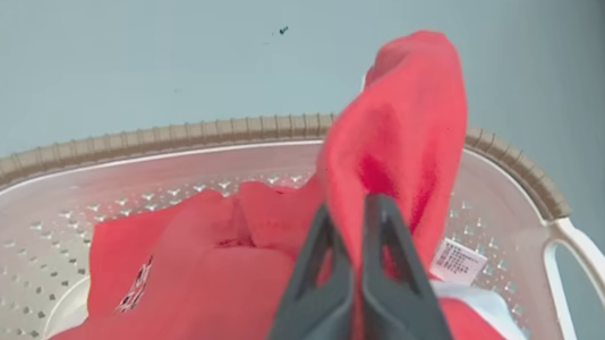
Is distance camera to the spot at x=584, y=35 smaller than 100 cm? Format: JSON
Answer: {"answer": true}
camera to the spot at x=534, y=34 distance pls
Answer in cm. Format: JSON
Answer: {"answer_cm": 47.7}
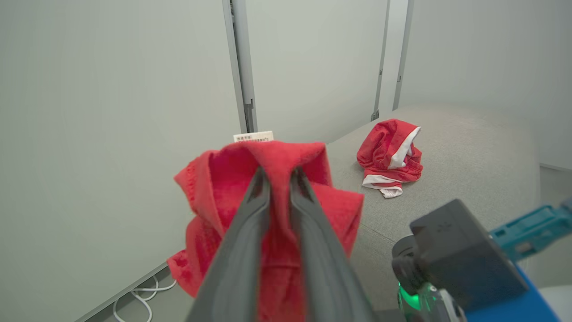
Is distance camera to the spot at x=376, y=89 smaller than 80 cm? Format: JSON
Answer: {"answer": false}
camera to the spot at x=279, y=79 distance pls
Answer in cm. Format: JSON
Answer: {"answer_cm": 80.9}
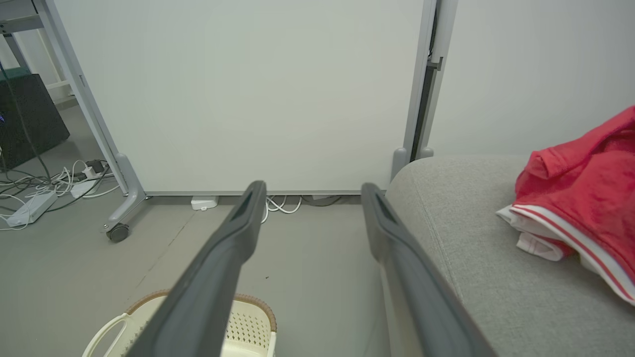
Is distance camera to the spot at x=314, y=34 smaller than 99 cm? Format: JSON
Answer: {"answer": true}
camera to the spot at x=208, y=82 distance pls
Answer in cm. Format: JSON
Answer: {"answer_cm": 67.6}
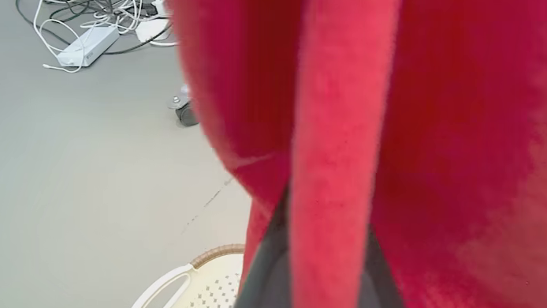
Is distance camera to the spot at x=96, y=302 smaller than 30 cm? Format: JSON
Answer: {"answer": false}
camera to the spot at x=114, y=258 distance pls
Answer in cm. Format: JSON
Answer: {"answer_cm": 67.8}
